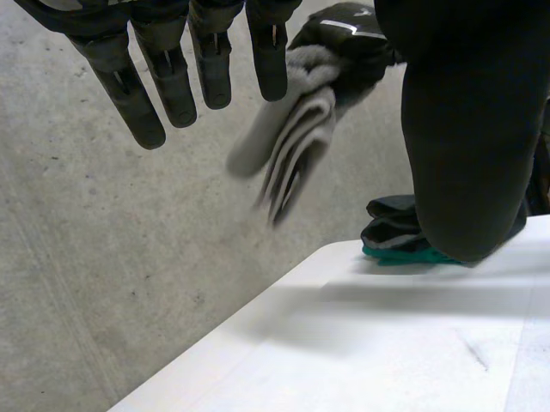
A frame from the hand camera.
<question>Looking at this photo, what's the depth of the point at x=53, y=285 (centimetres)? Just the number.</question>
<answer>54.1</answer>
<question>What's the camera's distance to the point at x=417, y=351 (centimetres)? Just the number.</question>
<answer>40.7</answer>
<question>Give me the range from the camera to the point at x=247, y=348. [centimetres] Just the number.</question>
<answer>58.0</answer>
<question>How far does the point at x=404, y=229 lie from the point of view of this shot (centimetres)? Just the number.</question>
<answer>60.3</answer>
<question>What is the distance between the point at x=394, y=102 and the point at x=338, y=153, measured point to point (centimetres)? Just the number.</question>
<answer>55.7</answer>
<question>between the point at x=394, y=102 and the point at x=82, y=80 which is further from camera</question>
<answer>point at x=394, y=102</answer>
<question>Looking at this photo, what's the depth of the point at x=338, y=153 (centimetres)? Just the number.</question>
<answer>114.0</answer>
<question>Length of the straight line joining the point at x=82, y=80 and the point at x=417, y=351 (centimetres)? Just the number.</question>
<answer>70.8</answer>
